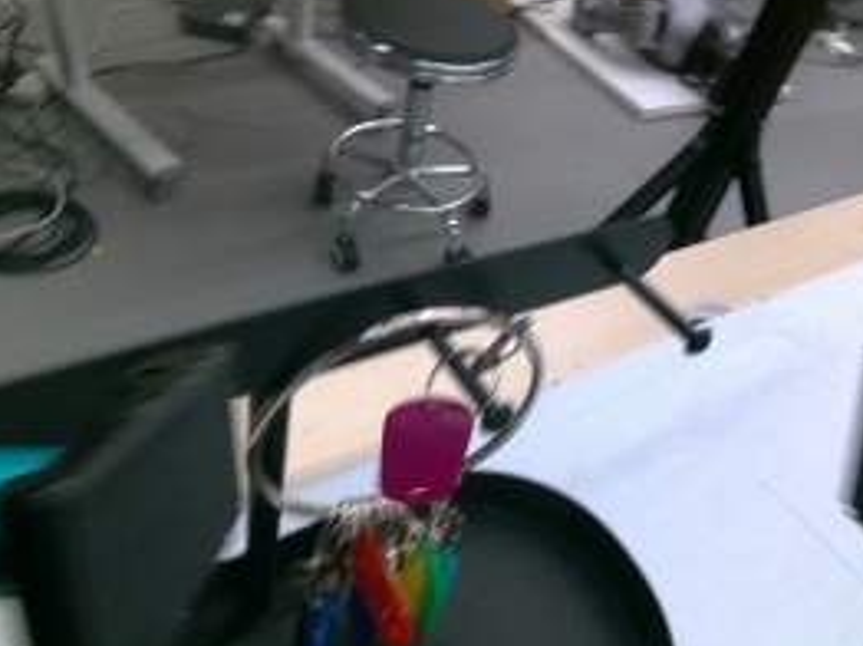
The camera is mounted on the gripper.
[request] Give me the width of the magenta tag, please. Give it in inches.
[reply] 0.7 inches
